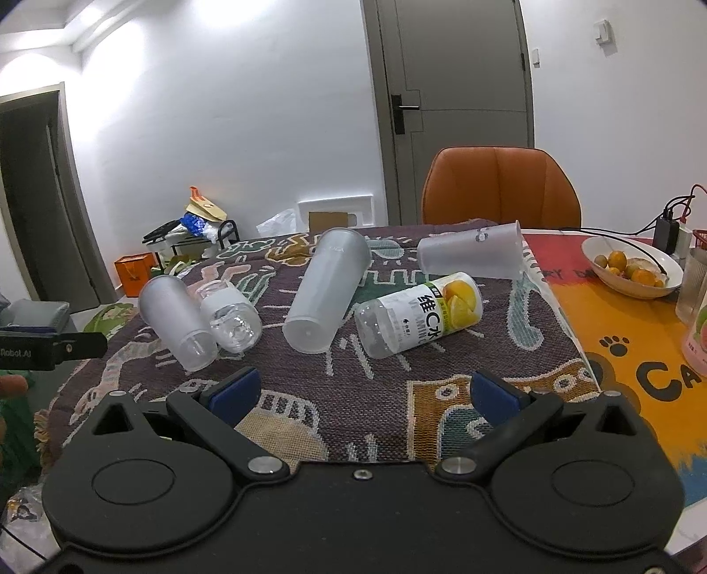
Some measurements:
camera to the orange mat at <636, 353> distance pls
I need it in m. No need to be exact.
0.29

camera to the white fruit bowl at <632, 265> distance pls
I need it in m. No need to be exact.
0.41

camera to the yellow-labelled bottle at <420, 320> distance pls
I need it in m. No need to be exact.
0.32

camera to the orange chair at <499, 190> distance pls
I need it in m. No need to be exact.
0.88

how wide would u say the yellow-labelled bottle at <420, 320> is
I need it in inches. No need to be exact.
2

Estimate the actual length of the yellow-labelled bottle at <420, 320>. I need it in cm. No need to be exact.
13

